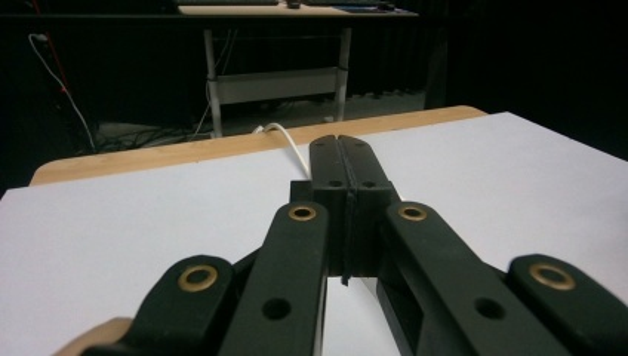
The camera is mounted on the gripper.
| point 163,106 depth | 1867 mm |
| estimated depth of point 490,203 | 380 mm |
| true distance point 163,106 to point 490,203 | 1896 mm |
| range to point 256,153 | 453 mm |
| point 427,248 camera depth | 66 mm |
